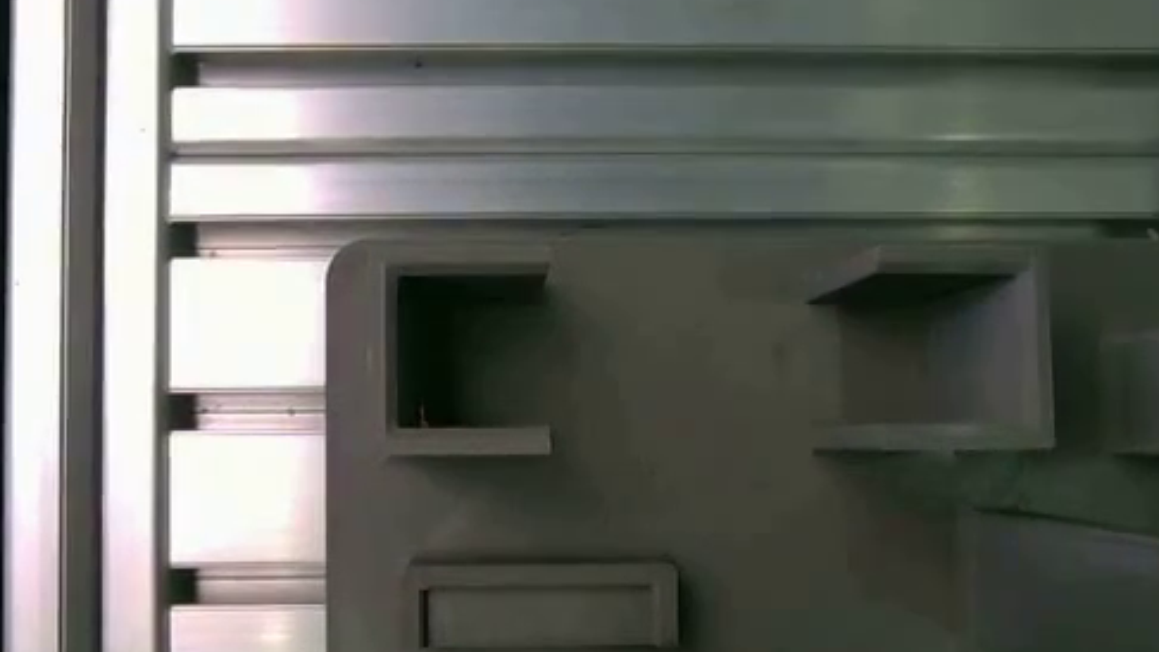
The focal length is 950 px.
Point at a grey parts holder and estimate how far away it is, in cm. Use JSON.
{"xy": [941, 331], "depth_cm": 20.3}
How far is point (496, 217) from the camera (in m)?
0.220
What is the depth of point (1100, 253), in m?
0.215
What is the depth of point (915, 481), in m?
0.212
